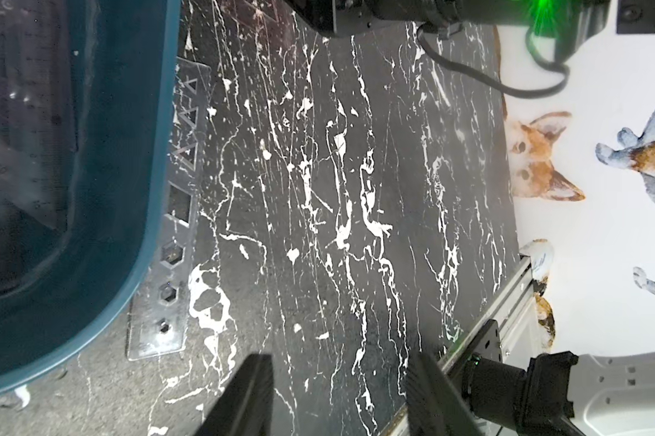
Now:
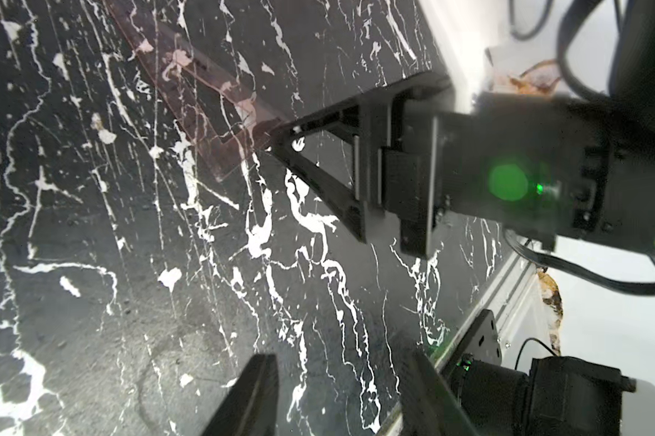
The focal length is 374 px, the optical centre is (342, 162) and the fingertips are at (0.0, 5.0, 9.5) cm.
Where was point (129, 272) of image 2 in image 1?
[272, 247]
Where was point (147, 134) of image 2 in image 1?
[287, 154]
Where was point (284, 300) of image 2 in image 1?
[355, 283]
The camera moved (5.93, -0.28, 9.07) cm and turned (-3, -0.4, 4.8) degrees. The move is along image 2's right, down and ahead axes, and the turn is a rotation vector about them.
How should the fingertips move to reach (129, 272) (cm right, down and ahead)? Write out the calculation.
In image 1: (272, 247)
Lens distortion: small
Corrected for the turn = (272, 247) rotated by (3, 0.4, -4.8) degrees = (282, 232)
Parallax in x = 282 - 129 = 153 px
Pixels from centre = 282 - 342 = -60 px
Depth = (focal length × move right - pixels from centre × move ahead) / parallax = (374 × 5.93 - (-60) × 9.07) / 153 = (2217.82 - (-544.2)) / 153 = 2762.02 / 153 = 18.1 cm
Right of the camera ≈ -10.4 cm
Down from the camera ≈ 5.0 cm
Offset = (right, down, depth) - fingertips = (-10.4, 5.0, 18.1) - (0.0, 5.0, 9.5) = (-10.4, 0.0, 8.6) cm
Is that point where the fingertips would close? no
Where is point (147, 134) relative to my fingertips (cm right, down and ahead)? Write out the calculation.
In image 1: (287, 154)
Lens distortion: small
Corrected for the turn = (287, 154) rotated by (3, 0.4, -4.8) degrees = (288, 139)
Parallax in x = 288 - 147 = 141 px
Pixels from centre = 288 - 342 = -54 px
Depth = (focal length × move right - pixels from centre × move ahead) / parallax = (374 × 5.93 - (-54) × 9.07) / 141 = (2217.82 - (-489.78)) / 141 = 2707.6 / 141 = 19.2 cm
Right of the camera = (x - centre x) × depth / focal length = (147 - 342) × 19.2 / 374 = -10.0 cm
Down from the camera = (y - centre y) × depth / focal length = (134 - 162) × 19.2 / 374 = -1.4 cm
Offset = (right, down, depth) - fingertips = (-10.0, -1.4, 19.2) - (0.0, 5.0, 9.5) = (-10.0, -6.4, 9.7) cm
Is that point where the fingertips would close? no
